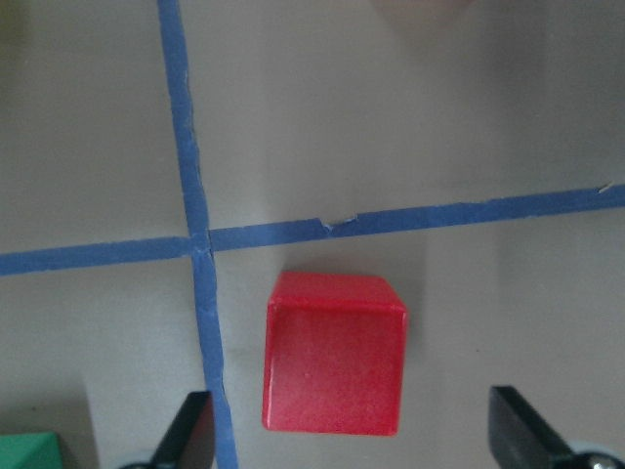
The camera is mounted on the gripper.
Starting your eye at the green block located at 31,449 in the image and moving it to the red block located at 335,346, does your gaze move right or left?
right
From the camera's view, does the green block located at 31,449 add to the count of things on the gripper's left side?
yes
